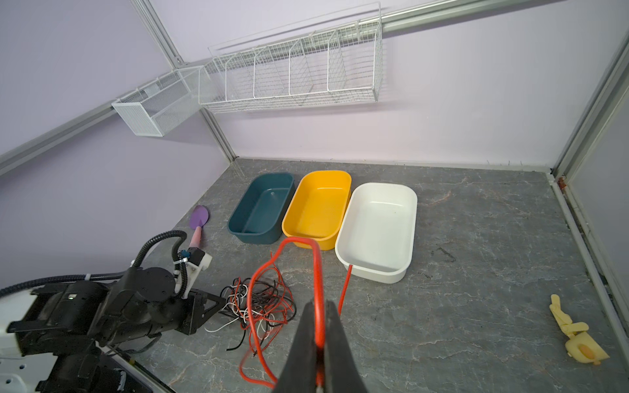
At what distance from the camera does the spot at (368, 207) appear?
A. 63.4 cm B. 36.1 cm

A

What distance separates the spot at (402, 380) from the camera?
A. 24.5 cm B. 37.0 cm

B

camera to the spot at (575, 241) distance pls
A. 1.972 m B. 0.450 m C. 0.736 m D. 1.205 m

B

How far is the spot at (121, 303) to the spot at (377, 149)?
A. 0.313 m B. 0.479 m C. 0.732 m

C

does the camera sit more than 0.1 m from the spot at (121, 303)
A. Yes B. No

A

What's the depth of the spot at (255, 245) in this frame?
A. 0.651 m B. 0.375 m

A

